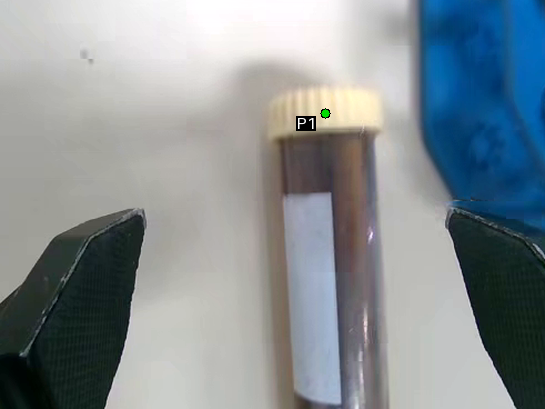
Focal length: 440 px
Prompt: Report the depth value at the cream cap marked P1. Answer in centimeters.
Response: 13.0

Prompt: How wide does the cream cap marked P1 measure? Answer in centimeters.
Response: 1.4

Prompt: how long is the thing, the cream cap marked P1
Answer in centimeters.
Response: 3.5

